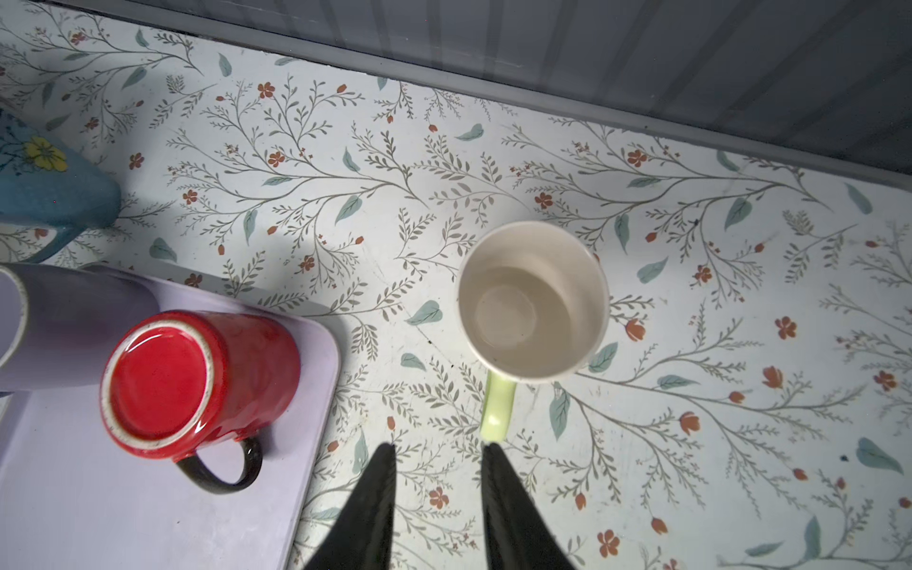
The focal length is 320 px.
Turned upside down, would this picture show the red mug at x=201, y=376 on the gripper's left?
no
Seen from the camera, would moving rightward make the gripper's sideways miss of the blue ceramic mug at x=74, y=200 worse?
yes
